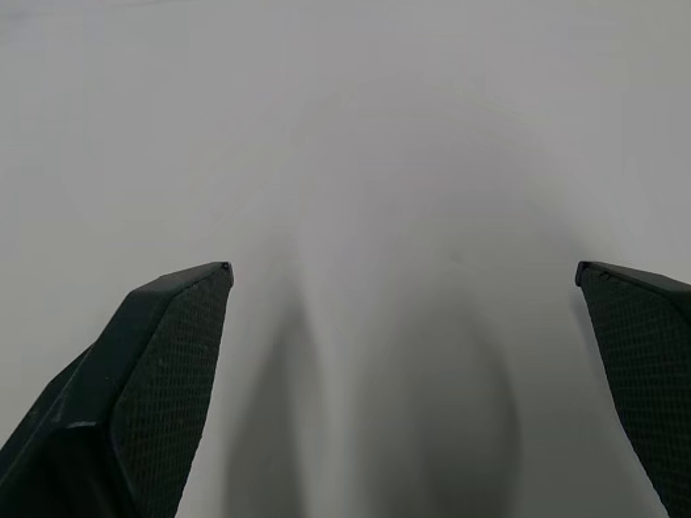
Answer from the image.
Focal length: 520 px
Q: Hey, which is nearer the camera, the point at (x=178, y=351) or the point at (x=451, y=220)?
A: point at (x=178, y=351)
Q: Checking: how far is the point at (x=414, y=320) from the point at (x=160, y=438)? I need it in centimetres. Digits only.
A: 6.9
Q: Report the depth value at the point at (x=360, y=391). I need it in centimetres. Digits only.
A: 11.5
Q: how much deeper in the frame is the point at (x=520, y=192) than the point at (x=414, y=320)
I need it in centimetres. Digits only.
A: 2.1
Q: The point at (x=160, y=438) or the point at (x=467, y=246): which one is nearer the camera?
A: point at (x=160, y=438)
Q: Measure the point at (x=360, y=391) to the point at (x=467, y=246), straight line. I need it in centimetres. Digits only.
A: 4.8
